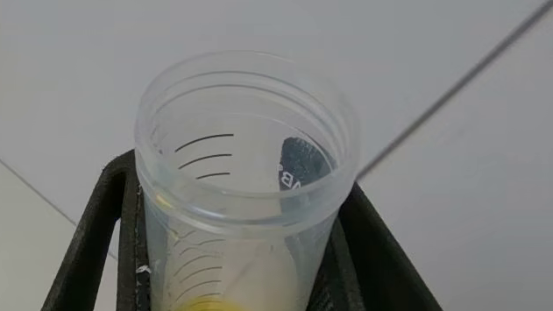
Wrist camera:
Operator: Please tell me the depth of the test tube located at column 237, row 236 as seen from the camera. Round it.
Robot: That's 9 cm.
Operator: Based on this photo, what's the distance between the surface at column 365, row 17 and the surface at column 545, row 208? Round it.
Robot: About 15 cm.
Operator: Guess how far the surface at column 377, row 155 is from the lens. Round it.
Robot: 37 cm.
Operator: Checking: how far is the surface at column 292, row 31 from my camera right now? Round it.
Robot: Roughly 35 cm from the viewpoint.
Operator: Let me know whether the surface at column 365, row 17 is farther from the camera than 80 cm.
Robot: nope
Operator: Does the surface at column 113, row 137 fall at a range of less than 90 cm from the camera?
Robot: yep
